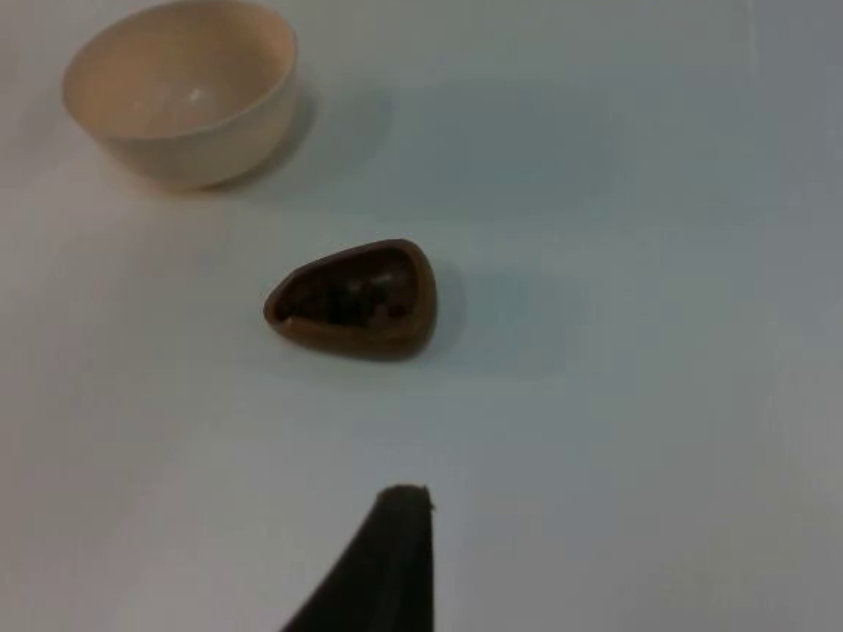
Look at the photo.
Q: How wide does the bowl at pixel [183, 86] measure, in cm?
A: 14.0 centimetres
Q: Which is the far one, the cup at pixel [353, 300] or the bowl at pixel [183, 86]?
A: The bowl
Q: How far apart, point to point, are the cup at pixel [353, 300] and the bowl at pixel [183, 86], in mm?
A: 237 millimetres
